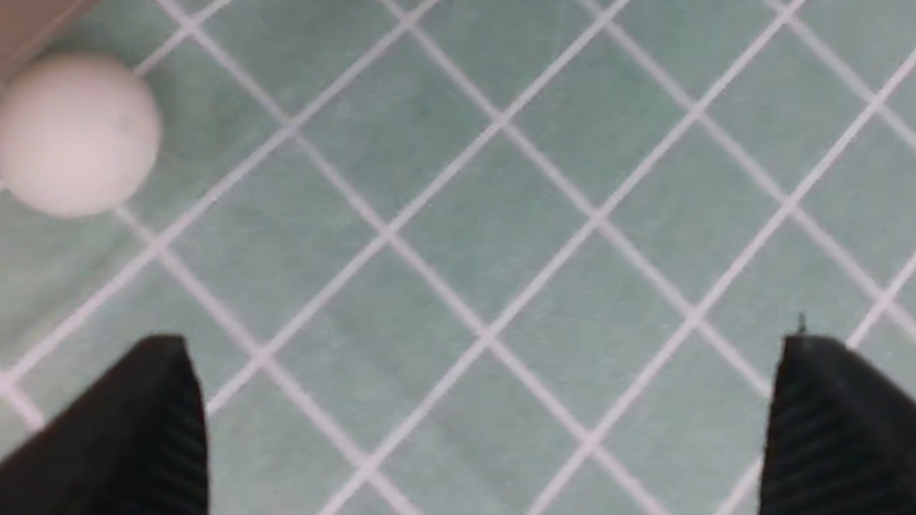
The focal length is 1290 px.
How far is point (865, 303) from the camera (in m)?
0.38
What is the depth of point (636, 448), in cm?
34.2
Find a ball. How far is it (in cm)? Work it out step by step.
Location: (78, 126)
Endpoints: (74, 55), (74, 216)
Apparent span = 216 - 55 = 161 px
Actual span ~ 3.6 cm
Distance = focal length * actual span / apparent span = 1290 * 3.6 / 161 = 28.8 cm
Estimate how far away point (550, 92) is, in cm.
35.4
